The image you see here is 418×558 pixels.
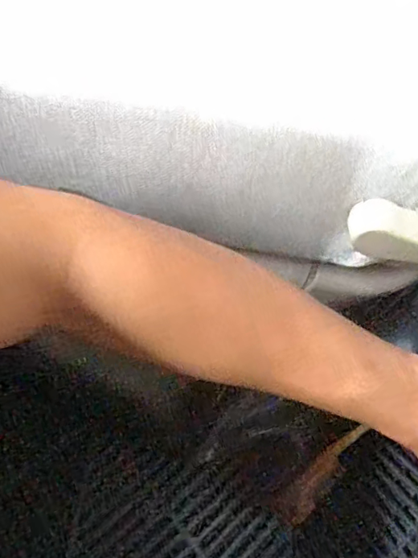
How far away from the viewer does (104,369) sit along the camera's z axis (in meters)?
0.414

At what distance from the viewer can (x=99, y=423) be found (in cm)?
43.3

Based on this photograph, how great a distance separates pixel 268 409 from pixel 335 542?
133 mm

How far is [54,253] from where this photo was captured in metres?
0.245

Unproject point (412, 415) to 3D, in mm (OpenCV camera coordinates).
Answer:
(124, 83, 306)

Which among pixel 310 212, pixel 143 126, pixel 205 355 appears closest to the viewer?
pixel 205 355

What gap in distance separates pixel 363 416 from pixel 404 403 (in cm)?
2.6

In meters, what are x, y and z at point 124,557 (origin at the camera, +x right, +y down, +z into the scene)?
(-0.069, 0.233, 0.449)

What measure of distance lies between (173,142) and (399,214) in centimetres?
15.2

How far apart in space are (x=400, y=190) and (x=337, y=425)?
8.15 inches

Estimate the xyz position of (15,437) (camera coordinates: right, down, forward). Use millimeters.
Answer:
(-146, 122, 421)

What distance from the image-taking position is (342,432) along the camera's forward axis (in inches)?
16.97

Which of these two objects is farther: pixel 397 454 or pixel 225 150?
pixel 397 454

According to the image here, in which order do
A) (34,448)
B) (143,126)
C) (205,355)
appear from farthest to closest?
(34,448)
(143,126)
(205,355)

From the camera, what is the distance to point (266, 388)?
0.307 m

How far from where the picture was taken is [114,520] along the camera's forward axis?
451 mm

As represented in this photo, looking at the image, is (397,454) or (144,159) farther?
(397,454)

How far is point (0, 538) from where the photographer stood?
431 mm

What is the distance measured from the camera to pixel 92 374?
16.25 inches

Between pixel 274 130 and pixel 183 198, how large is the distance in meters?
0.080

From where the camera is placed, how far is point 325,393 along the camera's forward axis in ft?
0.996

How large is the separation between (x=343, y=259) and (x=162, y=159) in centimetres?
15.6

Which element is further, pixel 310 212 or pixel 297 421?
pixel 297 421
